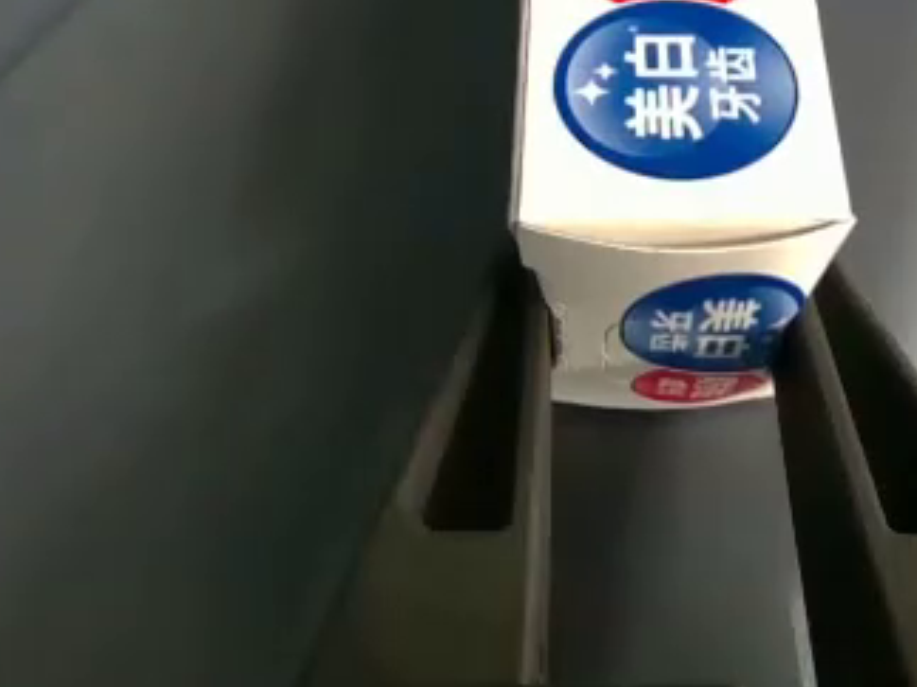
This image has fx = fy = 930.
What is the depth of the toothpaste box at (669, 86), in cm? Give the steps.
Actual size: about 3.4 cm
Edge pixels: (520, 86), (827, 86)
Size in the image = 827 - 520 = 307 px
Depth = focal length * actual size / size in the image = 930 * 3.4 / 307 = 10.3 cm
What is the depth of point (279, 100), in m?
0.17
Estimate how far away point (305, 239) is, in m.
0.16
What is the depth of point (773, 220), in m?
0.10
